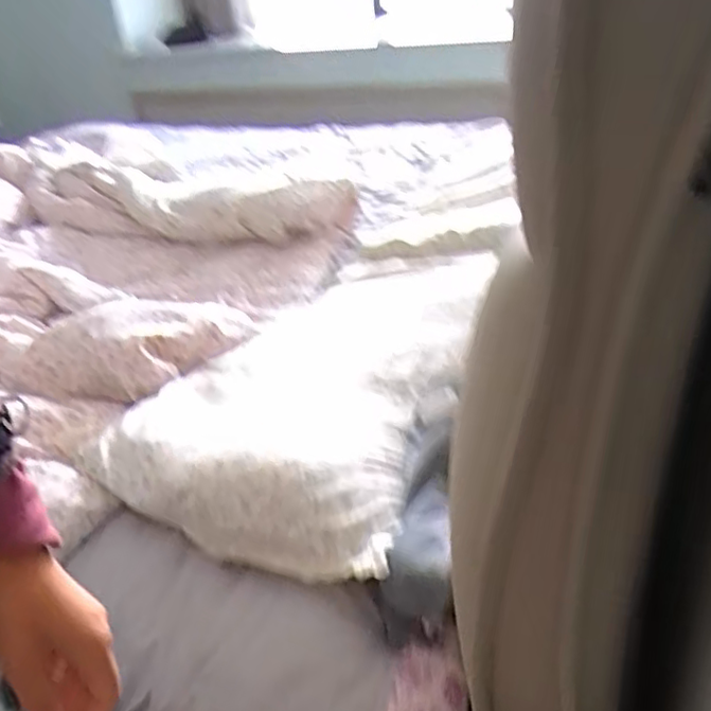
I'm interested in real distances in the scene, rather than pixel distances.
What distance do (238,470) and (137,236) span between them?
39.06 inches

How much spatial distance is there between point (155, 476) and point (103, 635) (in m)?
0.323

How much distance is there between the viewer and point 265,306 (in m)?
1.180

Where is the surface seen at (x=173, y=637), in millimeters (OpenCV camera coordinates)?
(-171, 264, 622)

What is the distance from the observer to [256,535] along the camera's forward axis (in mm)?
667

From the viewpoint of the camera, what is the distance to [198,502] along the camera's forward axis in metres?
0.691

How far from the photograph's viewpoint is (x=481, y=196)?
1.424m

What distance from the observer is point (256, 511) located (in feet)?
2.201

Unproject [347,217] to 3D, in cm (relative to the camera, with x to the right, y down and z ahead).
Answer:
(-1.8, -30.2, 145.7)

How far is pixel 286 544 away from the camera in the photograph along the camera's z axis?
0.654 meters

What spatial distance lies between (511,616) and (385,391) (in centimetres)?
36.0

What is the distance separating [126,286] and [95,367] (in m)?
0.454

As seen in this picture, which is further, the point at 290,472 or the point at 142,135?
the point at 142,135

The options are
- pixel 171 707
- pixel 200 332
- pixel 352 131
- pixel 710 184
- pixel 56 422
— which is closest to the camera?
pixel 710 184

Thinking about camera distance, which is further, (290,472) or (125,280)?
(125,280)

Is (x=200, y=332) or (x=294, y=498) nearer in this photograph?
(x=294, y=498)

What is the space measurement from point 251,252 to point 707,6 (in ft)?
4.059

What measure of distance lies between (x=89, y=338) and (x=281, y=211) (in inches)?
20.23

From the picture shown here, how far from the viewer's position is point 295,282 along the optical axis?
1.246 metres

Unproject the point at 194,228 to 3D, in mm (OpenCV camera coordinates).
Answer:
(-347, -274, 1433)

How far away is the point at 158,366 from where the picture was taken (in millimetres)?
948

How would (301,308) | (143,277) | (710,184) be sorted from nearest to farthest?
(710,184)
(301,308)
(143,277)

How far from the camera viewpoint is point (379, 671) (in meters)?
0.577
